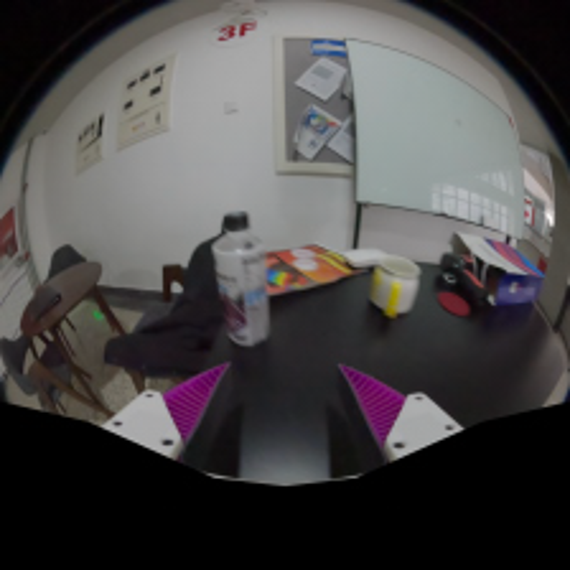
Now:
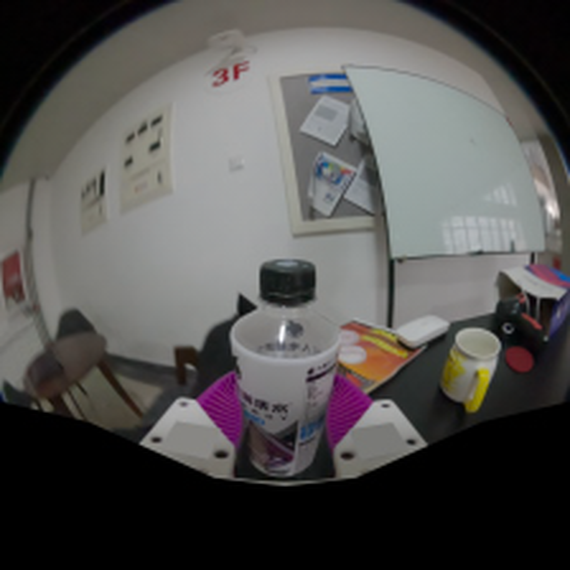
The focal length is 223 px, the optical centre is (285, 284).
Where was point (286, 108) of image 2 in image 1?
[285, 64]
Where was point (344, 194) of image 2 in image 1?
[327, 143]
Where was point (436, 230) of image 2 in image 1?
[402, 186]
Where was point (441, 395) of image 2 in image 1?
[368, 302]
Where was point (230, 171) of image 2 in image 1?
[225, 114]
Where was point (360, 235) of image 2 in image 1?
[336, 179]
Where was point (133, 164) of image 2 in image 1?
[133, 106]
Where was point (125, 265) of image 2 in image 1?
[118, 198]
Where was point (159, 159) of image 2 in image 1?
[158, 101]
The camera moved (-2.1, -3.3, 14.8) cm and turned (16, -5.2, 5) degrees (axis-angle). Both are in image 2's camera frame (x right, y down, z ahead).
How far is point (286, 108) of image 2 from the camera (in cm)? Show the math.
Same point in image 1: (285, 64)
Lens distortion: too large to triangulate
Depth: about 94.6 cm
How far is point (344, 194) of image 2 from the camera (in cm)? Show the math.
Same point in image 1: (327, 143)
Lens distortion: too large to triangulate
Depth: about 104.1 cm
